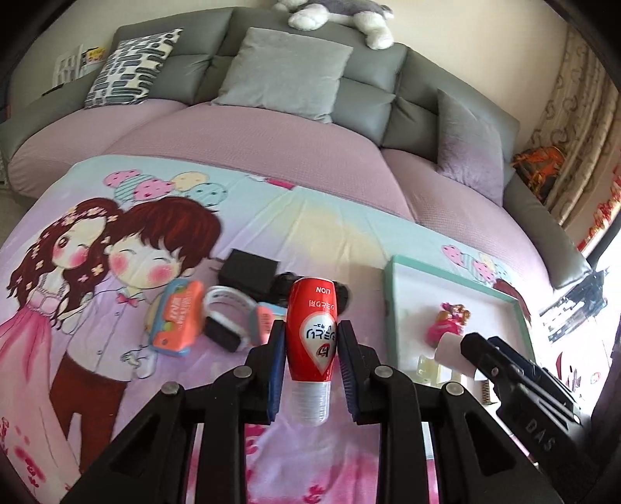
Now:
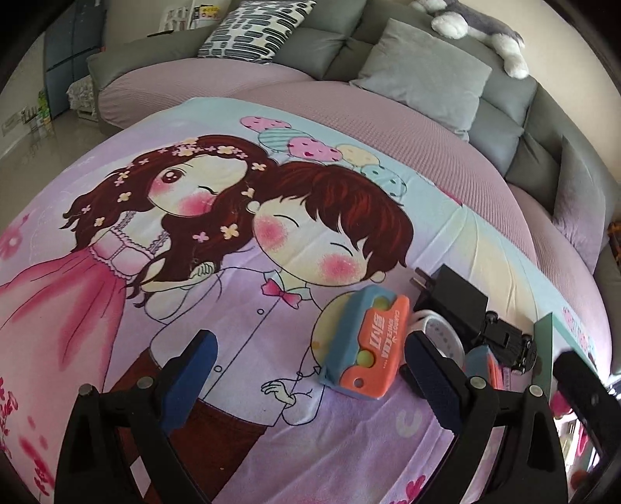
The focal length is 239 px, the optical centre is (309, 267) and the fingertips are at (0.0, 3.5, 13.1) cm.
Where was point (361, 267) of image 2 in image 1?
[176, 269]
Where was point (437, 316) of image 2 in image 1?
[224, 288]
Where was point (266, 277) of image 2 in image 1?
[118, 292]
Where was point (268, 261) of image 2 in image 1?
[119, 282]
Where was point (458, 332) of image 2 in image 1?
[250, 295]
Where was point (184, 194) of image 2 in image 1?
[71, 253]
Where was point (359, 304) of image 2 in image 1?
[166, 294]
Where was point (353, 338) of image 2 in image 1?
[160, 315]
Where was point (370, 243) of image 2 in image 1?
[184, 249]
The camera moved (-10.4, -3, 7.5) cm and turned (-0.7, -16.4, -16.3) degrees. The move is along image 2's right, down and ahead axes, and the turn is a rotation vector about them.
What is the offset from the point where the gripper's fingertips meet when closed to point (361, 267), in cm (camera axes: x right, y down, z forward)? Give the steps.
Match in image 1: (176, 269)
Lens distortion: too large to triangulate
Depth by eye: about 17.2 cm
Right of the camera = (x - centre x) * depth / focal length = (361 - 309) * 17.2 / 239 = 3.7 cm
Down from the camera = (y - centre y) * depth / focal length = (267 - 267) * 17.2 / 239 = 0.0 cm
From the fingertips = (right, down, depth) - fingertips = (3.7, 0.0, 17.2) - (0.0, 3.5, 13.1) = (3.7, -3.5, 4.1) cm
If I closed now, would that point be between the fingertips? no
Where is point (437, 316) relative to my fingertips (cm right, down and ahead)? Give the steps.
Match in image 1: (224, 288)
Lens distortion: too large to triangulate
Depth by eye: about 14.2 cm
Right of the camera: about 8.7 cm
Down from the camera: about 3.4 cm
From the fingertips = (right, down, depth) - fingertips = (8.7, 3.4, 14.2) - (0.0, 3.5, 13.1) = (8.7, -0.1, 1.1) cm
If I closed now, would that point be between the fingertips? no
